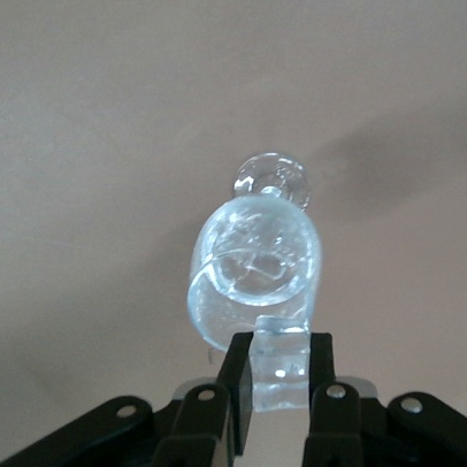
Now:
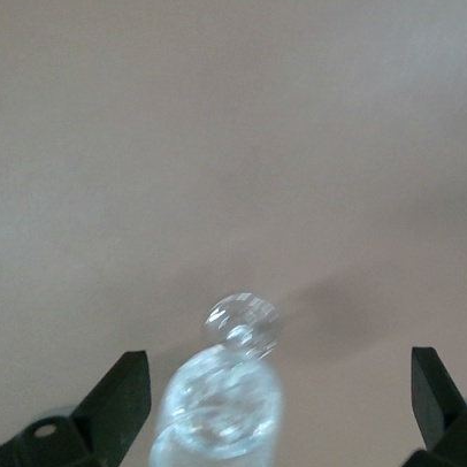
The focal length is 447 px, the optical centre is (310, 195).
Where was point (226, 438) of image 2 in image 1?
[265, 285]
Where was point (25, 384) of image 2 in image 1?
[62, 260]
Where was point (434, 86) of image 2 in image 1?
out of view
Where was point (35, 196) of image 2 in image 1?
[27, 61]
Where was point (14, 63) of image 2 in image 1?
out of view
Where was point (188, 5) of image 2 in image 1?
out of view
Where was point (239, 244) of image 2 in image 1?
[260, 97]
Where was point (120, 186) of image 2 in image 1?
[118, 41]
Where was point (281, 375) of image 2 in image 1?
[317, 235]
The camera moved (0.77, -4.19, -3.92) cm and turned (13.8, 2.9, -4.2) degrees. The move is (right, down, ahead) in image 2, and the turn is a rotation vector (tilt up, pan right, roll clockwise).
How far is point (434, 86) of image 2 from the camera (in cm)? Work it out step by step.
In image 1: out of view, so can't triangulate
Estimated depth ≈ 43.4 cm
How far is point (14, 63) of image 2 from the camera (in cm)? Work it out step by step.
In image 1: out of view, so can't triangulate
Estimated depth ≈ 40.9 cm
